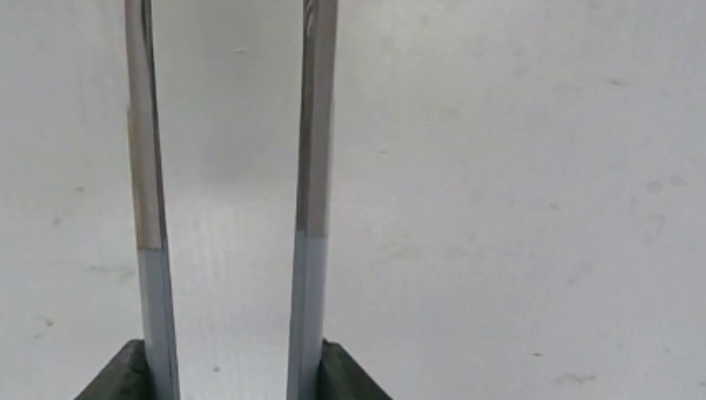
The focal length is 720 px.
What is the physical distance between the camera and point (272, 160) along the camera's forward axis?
0.275 meters

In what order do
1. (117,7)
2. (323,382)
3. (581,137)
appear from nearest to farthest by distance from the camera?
(323,382) → (117,7) → (581,137)

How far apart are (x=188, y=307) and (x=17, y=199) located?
82 millimetres

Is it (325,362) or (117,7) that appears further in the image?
(117,7)

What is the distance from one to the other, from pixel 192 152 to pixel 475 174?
0.360 feet

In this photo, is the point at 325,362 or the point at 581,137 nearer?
the point at 325,362

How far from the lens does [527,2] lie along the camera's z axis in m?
0.269

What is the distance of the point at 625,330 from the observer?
1.084 ft

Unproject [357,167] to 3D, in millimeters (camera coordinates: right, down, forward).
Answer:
(0, -12, 282)

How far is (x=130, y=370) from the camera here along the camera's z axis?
0.113m

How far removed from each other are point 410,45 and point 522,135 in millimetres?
57

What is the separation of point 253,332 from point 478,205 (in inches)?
4.17

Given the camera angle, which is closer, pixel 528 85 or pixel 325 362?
pixel 325 362

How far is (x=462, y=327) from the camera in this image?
1.042 feet

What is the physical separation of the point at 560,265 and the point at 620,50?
3.43 inches

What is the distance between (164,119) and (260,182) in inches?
1.73

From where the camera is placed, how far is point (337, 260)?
0.970 ft

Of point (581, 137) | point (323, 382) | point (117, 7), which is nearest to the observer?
point (323, 382)

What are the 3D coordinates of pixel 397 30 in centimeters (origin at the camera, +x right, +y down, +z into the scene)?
(1.4, -5.9, 26.5)

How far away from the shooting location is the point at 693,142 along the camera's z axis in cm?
30.0

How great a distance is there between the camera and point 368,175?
28.4 centimetres

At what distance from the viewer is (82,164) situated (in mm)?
263

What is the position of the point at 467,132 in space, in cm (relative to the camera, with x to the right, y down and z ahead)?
(4.1, -2.5, 28.4)
